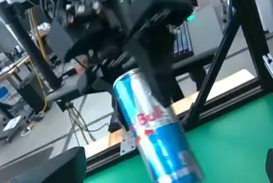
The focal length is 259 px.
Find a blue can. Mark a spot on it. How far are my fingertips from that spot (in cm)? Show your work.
Where the fingertips would meet: at (177, 158), depth ≈ 11.0 cm
Blue can: at (159, 134), depth ≈ 26.4 cm
Ahead = object depth - fingertip depth = 26.4 - 11.0 = 15.4 cm
Right of the fingertips ≈ -0.4 cm
Down from the fingertips ≈ 0.2 cm
Distance = √(ahead² + right² + down²) = √(15.4² + (-0.4)² + 0.2²) = 15.4 cm
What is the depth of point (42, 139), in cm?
348.8
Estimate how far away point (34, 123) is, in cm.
416.2
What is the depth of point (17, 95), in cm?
460.3
